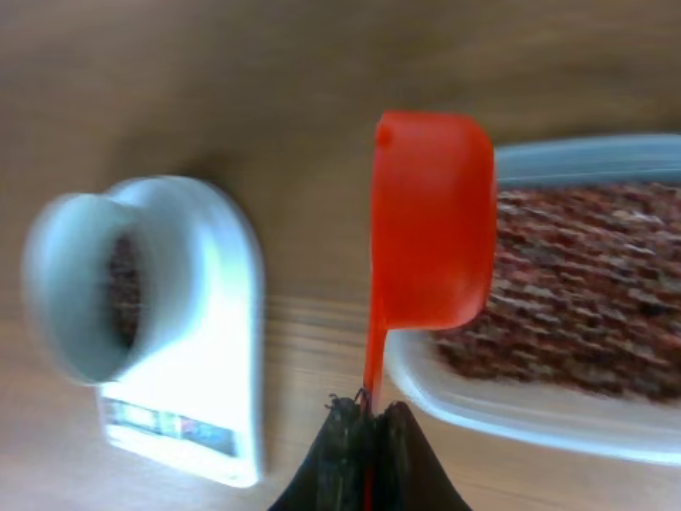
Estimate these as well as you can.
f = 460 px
**Question:** Compute the norm of the vector from the point at (244, 259) to the point at (14, 97). (in cm) Answer in JSON.
**Answer:** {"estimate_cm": 35.2}

**Question:** How far does the point at (383, 36) sit from the point at (582, 34) in cm? Answer in JSON.
**Answer:** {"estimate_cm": 11.6}

**Question:** From this vantage point, how far off is the point at (244, 259) in cm? Answer in JSON.
**Answer:** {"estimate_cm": 32.2}

**Question:** The point at (383, 36) is how far from the camera in cm? Answer in JSON.
**Answer:** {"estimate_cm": 28.5}

**Question:** The point at (397, 158) — depth in cm? Answer in JSON.
**Answer:** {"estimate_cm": 9.5}

**Question:** In terms of depth, which comes first from the camera: the point at (12, 420) or the point at (582, 34)? Answer in JSON.
**Answer:** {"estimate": "point at (582, 34)"}

**Question:** Identify whichever of the point at (14, 97) and the point at (641, 466) lies farther from the camera. Answer in JSON.
**Answer:** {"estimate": "point at (14, 97)"}

**Question:** How far do you reckon the point at (12, 420) is from the point at (641, 466) in cm? Answer in JSON.
**Answer:** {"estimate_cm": 58.1}

